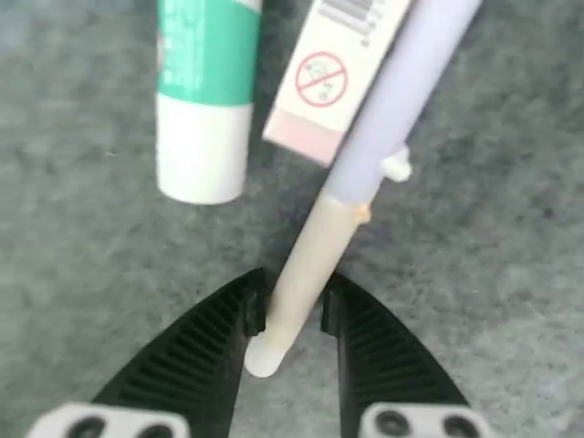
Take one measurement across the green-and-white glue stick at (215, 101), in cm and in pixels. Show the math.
True size ≈ 2.0 cm
Endpoints: (156, 100), (251, 103)
Size in pixels = sqrt((251 - 156)^2 + (103 - 100)^2) = 95 px
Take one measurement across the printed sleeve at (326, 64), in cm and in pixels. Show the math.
True size ≈ 1.6 cm
Endpoints: (294, 48), (369, 85)
Size in pixels = sqrt((369 - 294)^2 + (85 - 48)^2) = 84 px
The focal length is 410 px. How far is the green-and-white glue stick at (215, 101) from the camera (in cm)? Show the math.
Depth = focal length * true size / size in pixels = 410 * 2.0 / 95 = 8.6 cm
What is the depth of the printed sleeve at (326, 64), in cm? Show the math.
Depth = focal length * true size / size in pixels = 410 * 1.6 / 84 = 7.8 cm
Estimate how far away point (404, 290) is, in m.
0.121
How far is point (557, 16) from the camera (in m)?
0.088
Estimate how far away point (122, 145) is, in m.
0.106
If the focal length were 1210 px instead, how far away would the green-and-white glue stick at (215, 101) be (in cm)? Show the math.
Depth = focal length * true size / size in pixels = 1210 * 2.0 / 95 = 25.5 cm
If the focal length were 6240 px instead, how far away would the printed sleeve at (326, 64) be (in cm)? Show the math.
Depth = focal length * true size / size in pixels = 6240 * 1.6 / 84 = 118.9 cm
